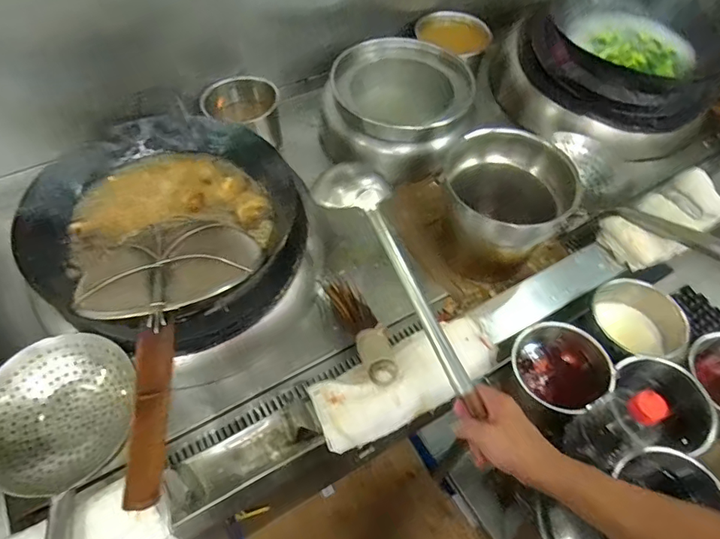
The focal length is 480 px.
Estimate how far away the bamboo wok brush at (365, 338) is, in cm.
87.1
